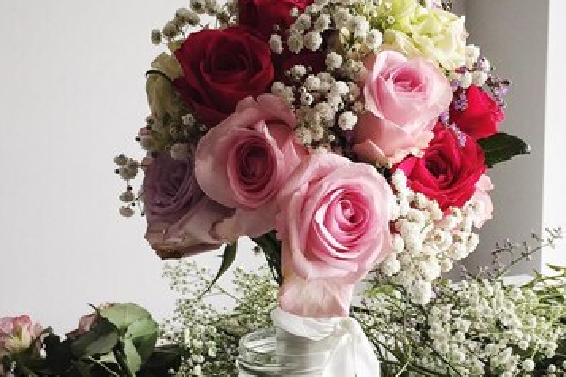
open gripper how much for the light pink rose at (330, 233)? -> 6 cm.
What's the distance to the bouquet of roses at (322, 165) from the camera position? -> 77 cm.
